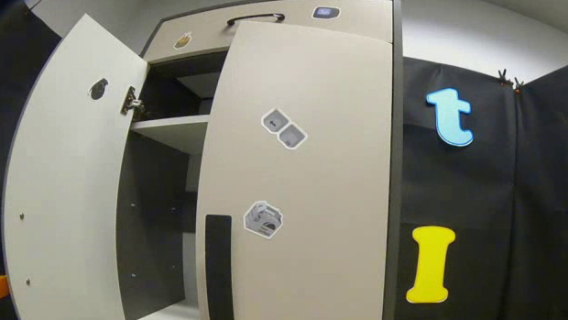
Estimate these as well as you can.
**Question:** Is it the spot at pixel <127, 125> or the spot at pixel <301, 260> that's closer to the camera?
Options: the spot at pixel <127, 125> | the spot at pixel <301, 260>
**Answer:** the spot at pixel <301, 260>

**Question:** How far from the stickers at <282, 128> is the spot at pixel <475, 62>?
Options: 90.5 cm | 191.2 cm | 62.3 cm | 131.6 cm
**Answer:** 131.6 cm

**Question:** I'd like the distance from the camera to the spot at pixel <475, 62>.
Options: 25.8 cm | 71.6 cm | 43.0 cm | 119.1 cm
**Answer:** 119.1 cm

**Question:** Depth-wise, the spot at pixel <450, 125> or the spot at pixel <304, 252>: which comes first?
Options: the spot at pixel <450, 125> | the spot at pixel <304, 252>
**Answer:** the spot at pixel <304, 252>

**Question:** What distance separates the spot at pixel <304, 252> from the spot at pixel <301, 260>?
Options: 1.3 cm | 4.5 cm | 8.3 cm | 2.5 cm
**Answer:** 1.3 cm

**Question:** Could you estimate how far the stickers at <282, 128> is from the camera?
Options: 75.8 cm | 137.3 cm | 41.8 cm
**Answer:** 41.8 cm

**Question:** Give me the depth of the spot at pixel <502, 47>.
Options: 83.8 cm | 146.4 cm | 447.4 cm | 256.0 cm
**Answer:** 146.4 cm

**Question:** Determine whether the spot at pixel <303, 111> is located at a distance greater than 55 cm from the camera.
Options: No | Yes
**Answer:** No

